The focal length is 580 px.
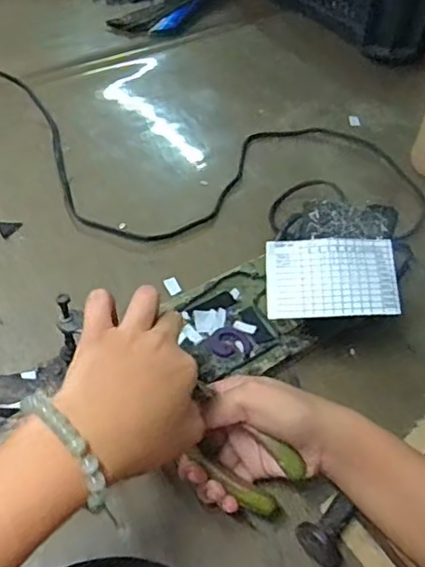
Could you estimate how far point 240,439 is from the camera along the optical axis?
442 millimetres

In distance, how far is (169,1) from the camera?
1000 mm

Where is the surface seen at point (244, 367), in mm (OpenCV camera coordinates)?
(27, 69, 500)

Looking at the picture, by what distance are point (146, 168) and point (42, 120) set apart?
0.152m

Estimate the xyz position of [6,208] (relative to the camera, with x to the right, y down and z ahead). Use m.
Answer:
(-0.225, -0.085, 0.643)

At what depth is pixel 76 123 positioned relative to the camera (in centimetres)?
77.1

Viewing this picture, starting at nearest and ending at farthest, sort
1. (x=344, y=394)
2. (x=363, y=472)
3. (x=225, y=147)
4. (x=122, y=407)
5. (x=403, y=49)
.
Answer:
(x=122, y=407), (x=363, y=472), (x=344, y=394), (x=225, y=147), (x=403, y=49)

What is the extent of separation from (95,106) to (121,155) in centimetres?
11.3

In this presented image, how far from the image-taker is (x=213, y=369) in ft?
1.632

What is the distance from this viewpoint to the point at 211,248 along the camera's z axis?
60.9 cm

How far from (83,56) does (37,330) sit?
553mm

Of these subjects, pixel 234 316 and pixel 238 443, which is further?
pixel 234 316

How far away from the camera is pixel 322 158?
27.93 inches

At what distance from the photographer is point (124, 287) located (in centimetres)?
58.1

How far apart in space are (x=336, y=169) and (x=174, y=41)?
0.401 metres

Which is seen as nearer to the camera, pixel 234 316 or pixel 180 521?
pixel 180 521

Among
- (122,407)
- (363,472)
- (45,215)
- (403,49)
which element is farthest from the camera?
(403,49)

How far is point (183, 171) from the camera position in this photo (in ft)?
2.297

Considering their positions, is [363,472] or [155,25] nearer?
[363,472]

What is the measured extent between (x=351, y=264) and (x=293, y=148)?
0.302m

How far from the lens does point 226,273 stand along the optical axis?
1.867 feet

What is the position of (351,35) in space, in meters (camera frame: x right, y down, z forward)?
(0.229, -0.410, 0.916)

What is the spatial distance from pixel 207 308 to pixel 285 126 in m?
0.317
